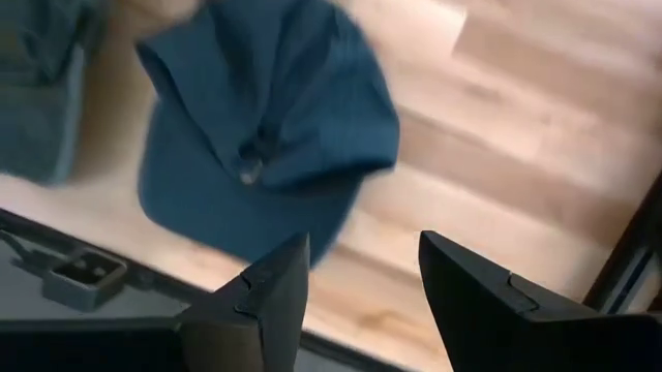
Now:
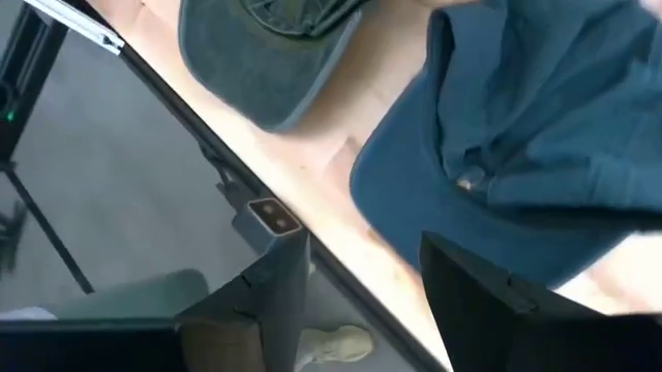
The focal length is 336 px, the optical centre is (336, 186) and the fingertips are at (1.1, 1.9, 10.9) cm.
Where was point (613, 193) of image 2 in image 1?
[336, 153]
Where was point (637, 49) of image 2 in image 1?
[331, 29]
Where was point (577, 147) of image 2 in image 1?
[311, 123]
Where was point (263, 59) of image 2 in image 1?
[10, 112]
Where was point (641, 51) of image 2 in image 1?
[335, 30]
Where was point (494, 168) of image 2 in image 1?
[269, 156]
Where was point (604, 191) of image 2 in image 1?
[330, 154]
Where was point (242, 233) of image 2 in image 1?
[57, 299]
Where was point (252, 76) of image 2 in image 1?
[8, 132]
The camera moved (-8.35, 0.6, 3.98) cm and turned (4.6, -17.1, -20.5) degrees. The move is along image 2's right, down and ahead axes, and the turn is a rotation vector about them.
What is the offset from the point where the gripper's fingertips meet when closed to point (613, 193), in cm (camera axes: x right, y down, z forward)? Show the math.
In image 1: (336, 153)
Lens distortion: small
Corrected for the turn = (336, 153) rotated by (-4.6, 17.1, 20.5) degrees = (444, 199)
Parallax in x = 444 - 613 = -169 px
Pixels from centre = 444 - 336 = 108 px
Depth = (focal length * move right - pixels from centre * move ahead) / parallax = (336 * (-8.35) - 108 * 3.98) / (-169) = (-2805.6 - 429.84) / (-169) = -3235.44 / (-169) = 19.1 cm
Right of the camera ≈ 15.9 cm
Down from the camera ≈ 0.4 cm
From the fingertips = (right, down, depth) - fingertips = (15.9, 0.4, 19.1) - (1.1, 1.9, 10.9) = (14.8, -1.5, 8.2) cm
Between the fingers? no
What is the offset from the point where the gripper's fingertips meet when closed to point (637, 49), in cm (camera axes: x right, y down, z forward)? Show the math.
In image 1: (331, 29)
Lens distortion: small
Corrected for the turn = (331, 29) rotated by (-4.6, 17.1, 20.5) degrees = (484, 78)
Parallax in x = 484 - 637 = -153 px
Pixels from centre = 484 - 336 = 148 px
Depth = (focal length * move right - pixels from centre * move ahead) / parallax = (336 * (-8.35) - 148 * 3.98) / (-153) = (-2805.6 - 589.04) / (-153) = -3394.64 / (-153) = 22.2 cm
Right of the camera ≈ 20.1 cm
Down from the camera ≈ -9.2 cm
From the fingertips = (right, down, depth) - fingertips = (20.1, -9.2, 22.2) - (1.1, 1.9, 10.9) = (19.0, -11.1, 11.3) cm
Between the fingers? no
